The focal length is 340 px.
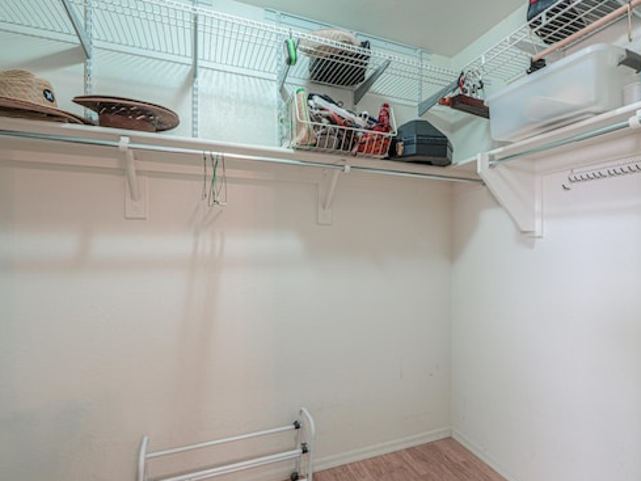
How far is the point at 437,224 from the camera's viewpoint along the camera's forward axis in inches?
86.0

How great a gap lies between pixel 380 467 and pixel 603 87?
2.10m

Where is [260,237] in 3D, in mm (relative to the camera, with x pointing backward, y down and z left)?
(-1852, -11, 307)

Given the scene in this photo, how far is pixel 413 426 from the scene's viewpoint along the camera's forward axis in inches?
82.9

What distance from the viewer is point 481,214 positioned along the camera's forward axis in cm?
196

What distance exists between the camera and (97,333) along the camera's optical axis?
1.64 meters

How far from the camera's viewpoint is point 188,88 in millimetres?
1801

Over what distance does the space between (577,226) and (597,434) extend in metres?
0.89

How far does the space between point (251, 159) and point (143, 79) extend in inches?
26.5

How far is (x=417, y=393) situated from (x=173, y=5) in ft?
7.55

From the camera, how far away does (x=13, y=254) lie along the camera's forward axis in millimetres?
1549

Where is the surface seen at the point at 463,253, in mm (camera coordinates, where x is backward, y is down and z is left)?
(-2112, 85, -919)

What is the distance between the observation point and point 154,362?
5.60 ft

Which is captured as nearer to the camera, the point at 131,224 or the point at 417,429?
the point at 131,224

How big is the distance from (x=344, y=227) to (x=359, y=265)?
0.25 metres

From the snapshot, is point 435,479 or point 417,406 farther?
point 417,406

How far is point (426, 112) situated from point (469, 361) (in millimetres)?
1581

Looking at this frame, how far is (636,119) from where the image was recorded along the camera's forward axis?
1.01 metres

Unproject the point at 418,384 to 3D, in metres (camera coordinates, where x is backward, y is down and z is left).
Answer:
(-2.12, 0.92, -0.64)

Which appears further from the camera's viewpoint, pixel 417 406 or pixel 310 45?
pixel 417 406

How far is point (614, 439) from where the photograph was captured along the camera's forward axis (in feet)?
4.16
